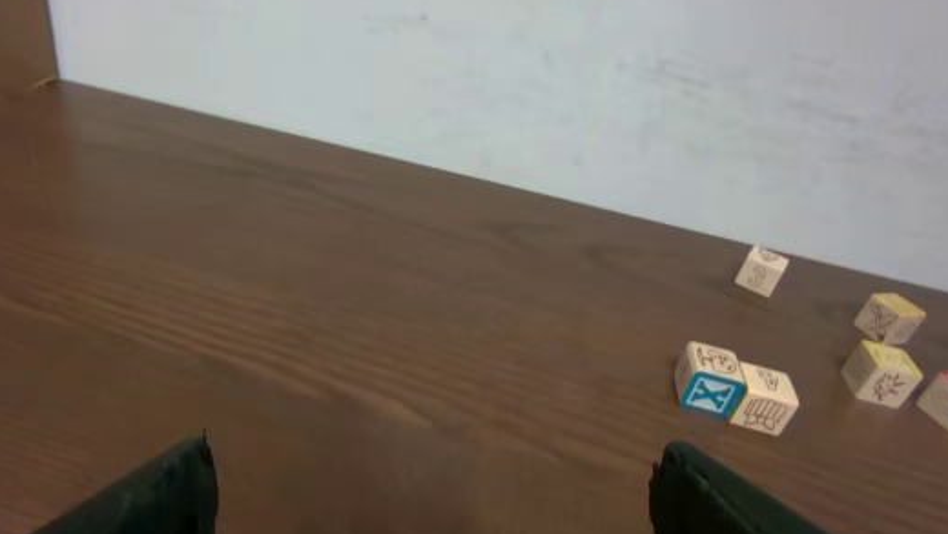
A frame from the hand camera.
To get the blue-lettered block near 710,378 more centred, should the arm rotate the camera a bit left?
no

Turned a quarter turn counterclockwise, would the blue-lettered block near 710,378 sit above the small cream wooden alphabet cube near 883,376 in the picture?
no

